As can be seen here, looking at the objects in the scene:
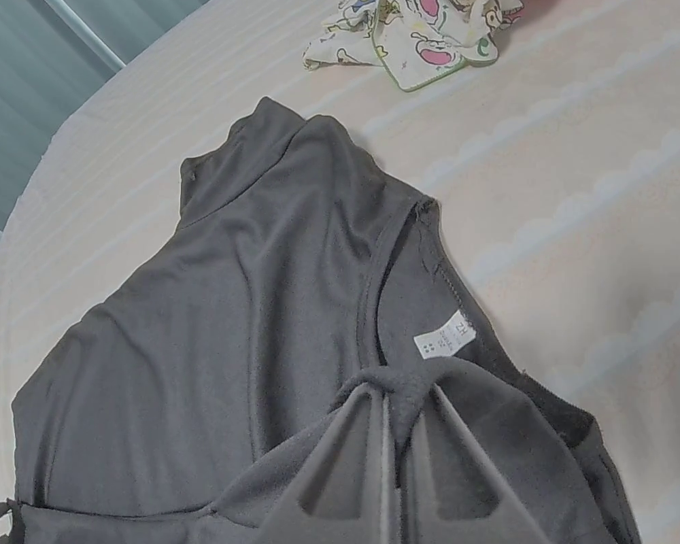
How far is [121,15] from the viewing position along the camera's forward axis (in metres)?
1.115

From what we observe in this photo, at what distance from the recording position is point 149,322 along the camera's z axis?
311mm

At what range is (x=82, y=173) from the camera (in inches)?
25.88

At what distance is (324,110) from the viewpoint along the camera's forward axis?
0.320 m

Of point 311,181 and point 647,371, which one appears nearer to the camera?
point 647,371

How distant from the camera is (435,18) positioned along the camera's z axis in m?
0.257

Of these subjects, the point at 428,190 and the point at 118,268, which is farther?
the point at 118,268

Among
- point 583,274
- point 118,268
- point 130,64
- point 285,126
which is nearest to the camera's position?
point 583,274

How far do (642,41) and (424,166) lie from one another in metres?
0.215

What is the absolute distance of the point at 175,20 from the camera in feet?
3.929

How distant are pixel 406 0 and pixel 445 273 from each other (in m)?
0.261

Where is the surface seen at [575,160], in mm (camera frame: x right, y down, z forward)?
(147, -65, 182)

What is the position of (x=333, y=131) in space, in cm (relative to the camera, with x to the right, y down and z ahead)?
(-0.6, -10.3, 24.7)

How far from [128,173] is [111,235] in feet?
0.412

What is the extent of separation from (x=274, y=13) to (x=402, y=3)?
15.30 inches

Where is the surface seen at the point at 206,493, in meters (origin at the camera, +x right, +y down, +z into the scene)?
(-0.089, 0.147, 0.216)

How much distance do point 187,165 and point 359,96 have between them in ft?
0.656

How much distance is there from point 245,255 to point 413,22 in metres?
0.258

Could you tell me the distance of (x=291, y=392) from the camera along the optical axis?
8.55 inches

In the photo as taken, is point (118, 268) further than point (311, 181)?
Yes

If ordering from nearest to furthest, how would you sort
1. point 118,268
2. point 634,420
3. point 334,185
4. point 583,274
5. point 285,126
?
point 634,420, point 583,274, point 334,185, point 285,126, point 118,268

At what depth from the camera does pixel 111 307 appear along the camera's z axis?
34.5 cm

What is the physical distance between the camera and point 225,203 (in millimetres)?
311
